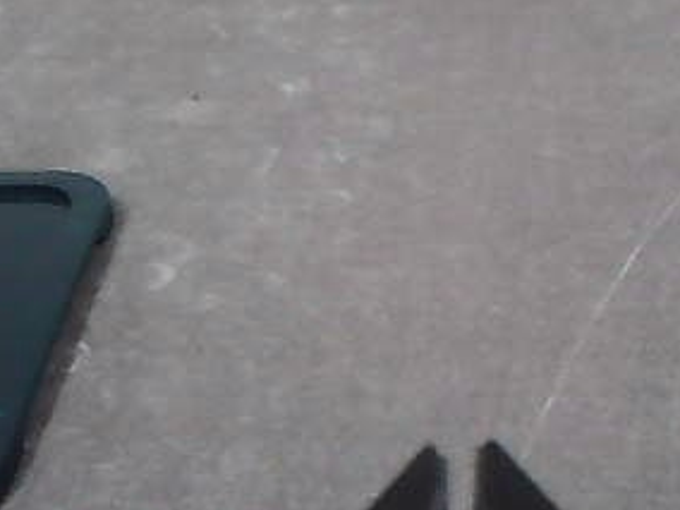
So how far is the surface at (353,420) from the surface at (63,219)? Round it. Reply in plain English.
The distance of the surface at (353,420) from the surface at (63,219) is about 14 centimetres.
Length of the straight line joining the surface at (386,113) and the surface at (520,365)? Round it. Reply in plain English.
The surface at (386,113) and the surface at (520,365) sit about 16 centimetres from each other.
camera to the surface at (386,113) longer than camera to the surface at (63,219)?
yes
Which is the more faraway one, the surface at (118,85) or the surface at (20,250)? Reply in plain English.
Checking the surface at (118,85) against the surface at (20,250), the farther from the camera turns out to be the surface at (118,85).
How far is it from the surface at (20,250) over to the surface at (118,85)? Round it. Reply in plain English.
distance from the surface at (20,250) to the surface at (118,85) is roughly 13 centimetres
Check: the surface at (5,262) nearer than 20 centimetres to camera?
no
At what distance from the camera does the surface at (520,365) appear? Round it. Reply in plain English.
From where the picture was taken, the surface at (520,365) is about 31 centimetres away.
